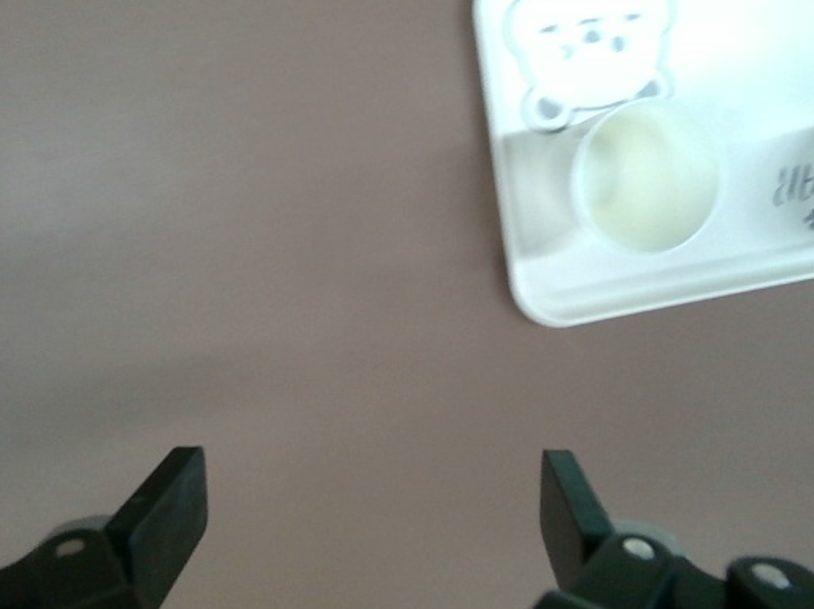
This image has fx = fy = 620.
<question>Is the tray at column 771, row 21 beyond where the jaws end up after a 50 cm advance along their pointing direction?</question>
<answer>no</answer>
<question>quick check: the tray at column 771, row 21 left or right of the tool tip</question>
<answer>right</answer>
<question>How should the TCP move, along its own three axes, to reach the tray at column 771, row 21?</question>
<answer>right by 22.7 cm / up by 18.4 cm / forward by 22.0 cm</answer>
